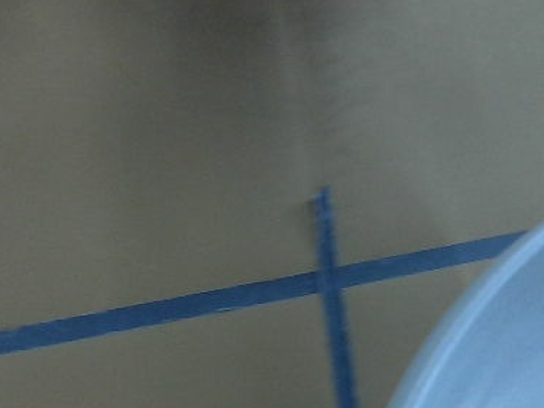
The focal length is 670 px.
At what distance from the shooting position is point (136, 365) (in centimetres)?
27.7

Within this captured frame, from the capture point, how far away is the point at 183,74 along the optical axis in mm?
294

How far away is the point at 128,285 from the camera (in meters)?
0.280

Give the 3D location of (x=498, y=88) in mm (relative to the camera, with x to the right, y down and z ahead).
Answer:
(108, -55, 323)

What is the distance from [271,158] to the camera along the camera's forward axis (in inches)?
11.72

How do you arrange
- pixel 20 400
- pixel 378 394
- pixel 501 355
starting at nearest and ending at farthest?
1. pixel 501 355
2. pixel 20 400
3. pixel 378 394

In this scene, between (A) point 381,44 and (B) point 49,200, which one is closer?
(B) point 49,200

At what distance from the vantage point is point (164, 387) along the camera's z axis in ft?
0.914

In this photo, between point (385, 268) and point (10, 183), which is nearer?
point (10, 183)

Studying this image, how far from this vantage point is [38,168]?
278 mm

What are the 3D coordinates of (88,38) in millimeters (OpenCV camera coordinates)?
(-76, -68, 288)

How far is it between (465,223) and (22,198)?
0.639 feet

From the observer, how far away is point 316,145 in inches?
11.90

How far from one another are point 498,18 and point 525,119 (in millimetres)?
50

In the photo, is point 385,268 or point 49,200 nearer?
point 49,200

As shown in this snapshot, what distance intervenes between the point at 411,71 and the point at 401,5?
0.102 ft

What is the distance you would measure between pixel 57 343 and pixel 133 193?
6.9cm

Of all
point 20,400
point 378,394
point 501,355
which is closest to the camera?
point 501,355

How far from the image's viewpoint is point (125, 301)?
10.99 inches

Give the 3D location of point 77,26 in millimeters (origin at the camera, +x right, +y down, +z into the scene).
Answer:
(-80, -73, 287)

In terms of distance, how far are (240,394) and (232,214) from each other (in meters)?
0.077

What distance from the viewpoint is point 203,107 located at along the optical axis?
29.4 centimetres

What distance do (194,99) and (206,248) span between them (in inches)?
2.52
